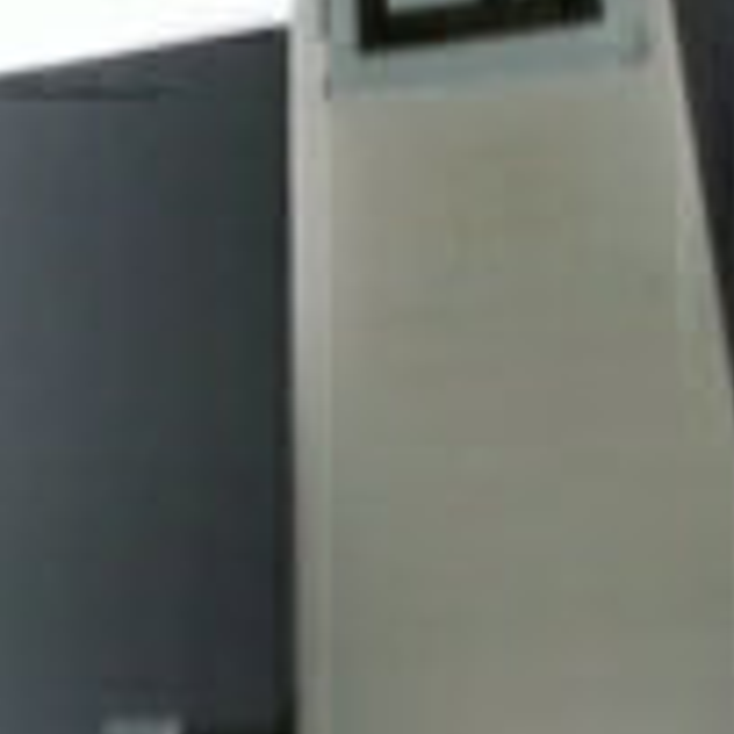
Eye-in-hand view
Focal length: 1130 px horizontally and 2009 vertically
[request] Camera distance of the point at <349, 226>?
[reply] 86mm.
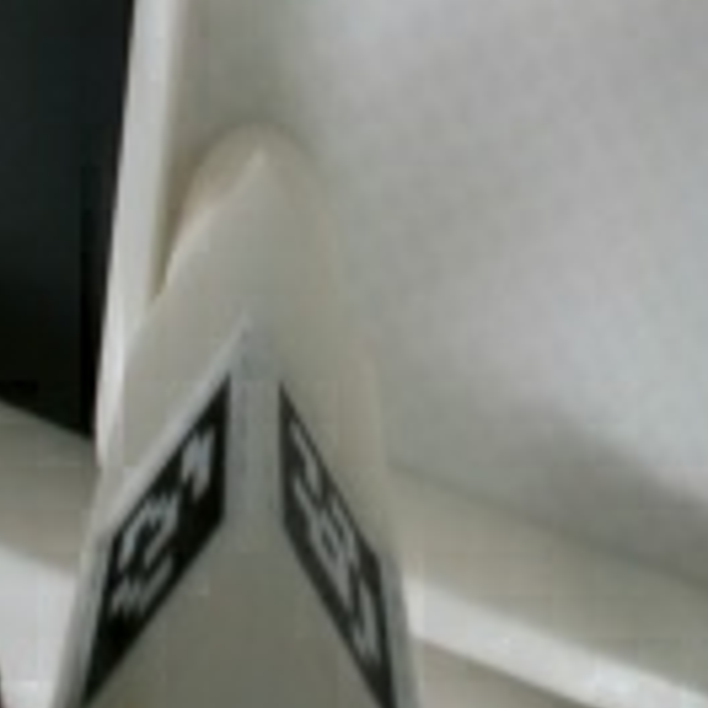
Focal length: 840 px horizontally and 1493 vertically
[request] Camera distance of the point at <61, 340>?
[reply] 176mm.
